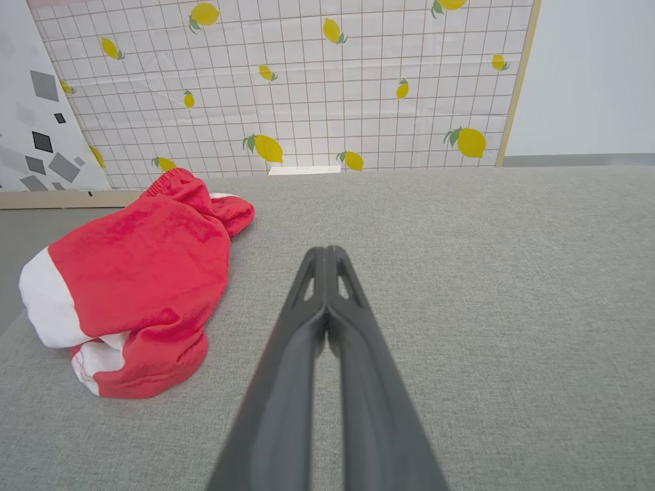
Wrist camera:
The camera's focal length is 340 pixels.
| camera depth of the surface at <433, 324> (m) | 0.266 |
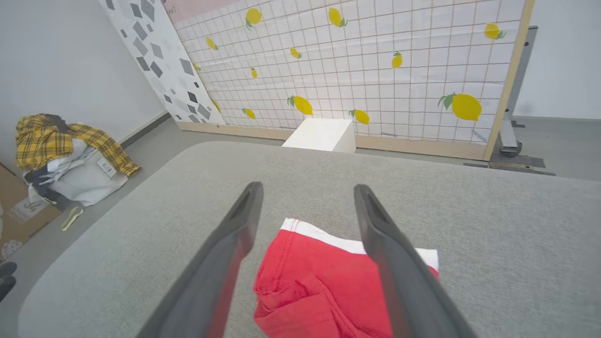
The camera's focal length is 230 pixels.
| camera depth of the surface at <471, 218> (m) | 0.270 |
